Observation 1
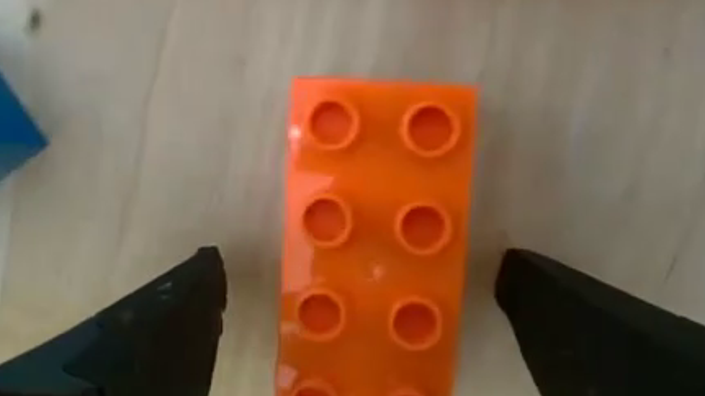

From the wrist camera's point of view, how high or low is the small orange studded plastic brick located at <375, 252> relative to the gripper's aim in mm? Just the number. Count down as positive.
-18
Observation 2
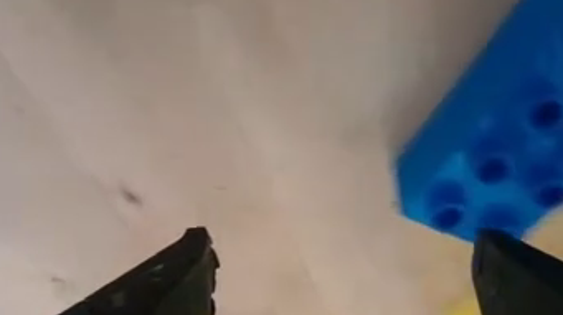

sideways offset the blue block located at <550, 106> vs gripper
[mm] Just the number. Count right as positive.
37
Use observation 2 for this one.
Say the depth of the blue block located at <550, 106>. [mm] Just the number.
104
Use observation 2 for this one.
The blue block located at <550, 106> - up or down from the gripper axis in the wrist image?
up
